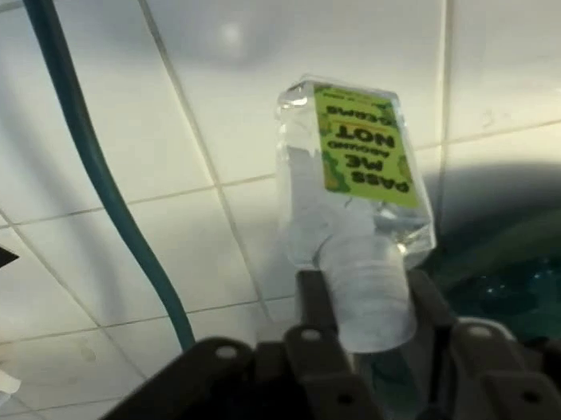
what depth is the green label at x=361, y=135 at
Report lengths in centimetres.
Maybe 18.3 centimetres.
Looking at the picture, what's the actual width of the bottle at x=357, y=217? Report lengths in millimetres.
It measures about 43 millimetres.
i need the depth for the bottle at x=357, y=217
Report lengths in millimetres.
Maybe 166 millimetres.
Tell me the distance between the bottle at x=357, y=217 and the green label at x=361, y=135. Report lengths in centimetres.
It comes to 3.1 centimetres.
